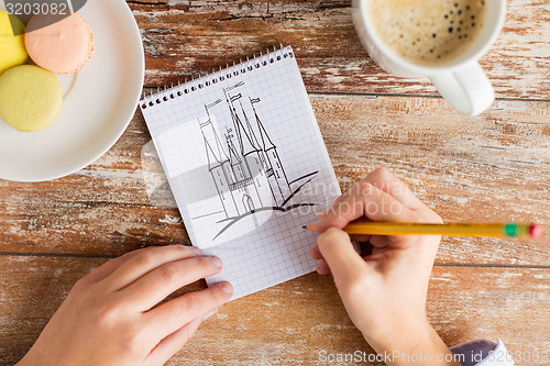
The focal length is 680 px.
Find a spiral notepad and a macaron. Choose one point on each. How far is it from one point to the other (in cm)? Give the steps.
Spiral notepad: pixel (246, 166), depth ≈ 48.9 cm
Macaron: pixel (59, 42), depth ≈ 44.6 cm
Gap in the image plane ≈ 14.5 cm
Depth gap = 48.9 - 44.6 = 4.3 cm
Distance = √(gap in the image plane² + depth gap²) = √(14.5² + 4.3²) = 15.1 cm
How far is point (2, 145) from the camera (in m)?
0.471
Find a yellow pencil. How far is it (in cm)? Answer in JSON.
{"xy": [442, 229], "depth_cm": 39.0}
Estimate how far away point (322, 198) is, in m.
0.490
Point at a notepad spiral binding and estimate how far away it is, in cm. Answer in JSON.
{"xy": [216, 76], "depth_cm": 48.5}
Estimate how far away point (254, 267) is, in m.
0.490
